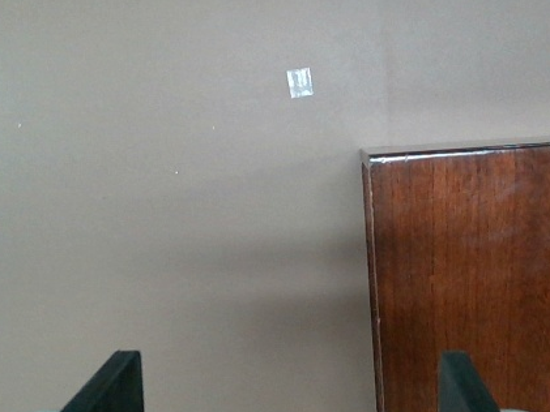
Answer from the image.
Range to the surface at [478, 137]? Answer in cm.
51.8

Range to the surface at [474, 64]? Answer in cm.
50.8

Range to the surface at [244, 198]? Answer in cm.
55.9

